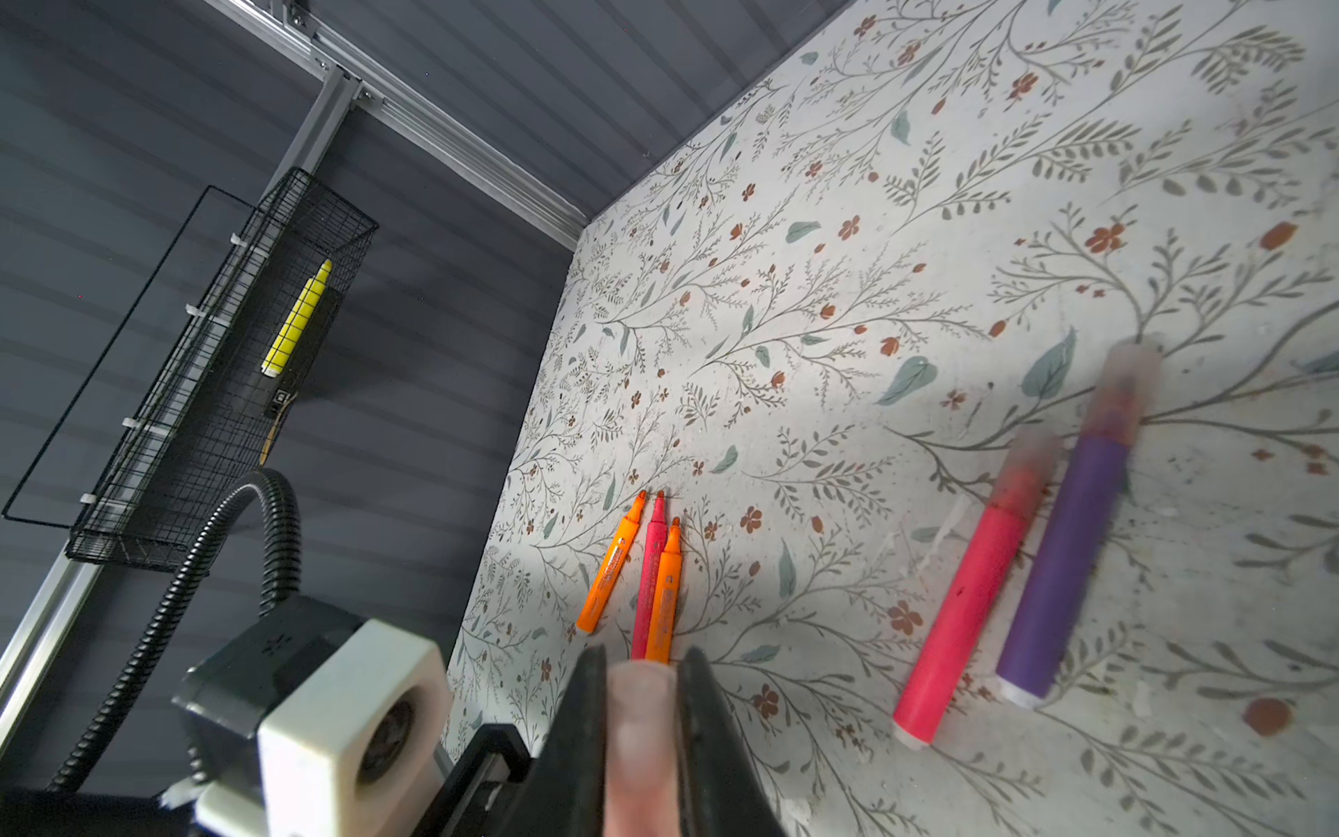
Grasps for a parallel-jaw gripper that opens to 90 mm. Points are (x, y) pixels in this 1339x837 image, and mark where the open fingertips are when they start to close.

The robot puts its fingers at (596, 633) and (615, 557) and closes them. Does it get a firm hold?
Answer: No

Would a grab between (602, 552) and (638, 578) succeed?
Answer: Yes

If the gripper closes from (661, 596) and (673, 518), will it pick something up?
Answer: No

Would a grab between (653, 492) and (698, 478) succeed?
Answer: No

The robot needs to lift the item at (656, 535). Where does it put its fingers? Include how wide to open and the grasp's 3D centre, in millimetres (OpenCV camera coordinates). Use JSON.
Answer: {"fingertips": [[637, 575], [702, 563]], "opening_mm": 71, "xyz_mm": [16, 111, 345]}

